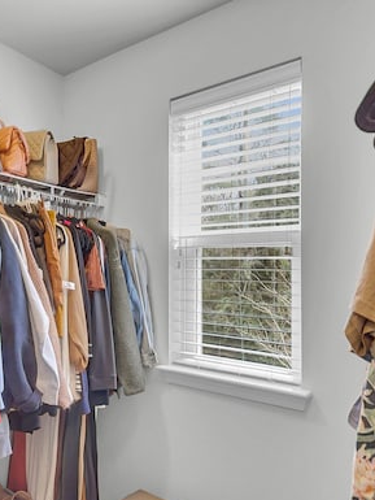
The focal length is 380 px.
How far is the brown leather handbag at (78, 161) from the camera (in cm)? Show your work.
Endpoints: (79, 137), (79, 190)
Actual size ≈ 28.2 cm
Size in the image = 190 − 137 = 53 px
Depth = focal length × actual size ÷ size in the image = 380 × 28.2 ÷ 53 = 202.2 cm
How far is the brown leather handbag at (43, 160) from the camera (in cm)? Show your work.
Endpoints: (40, 130), (44, 182)
Actual size ≈ 25.5 cm
Size in the image = √((44 − 40)² + (182 − 130)²) = 52 px
Depth = focal length × actual size ÷ size in the image = 380 × 25.5 ÷ 52 = 186.3 cm
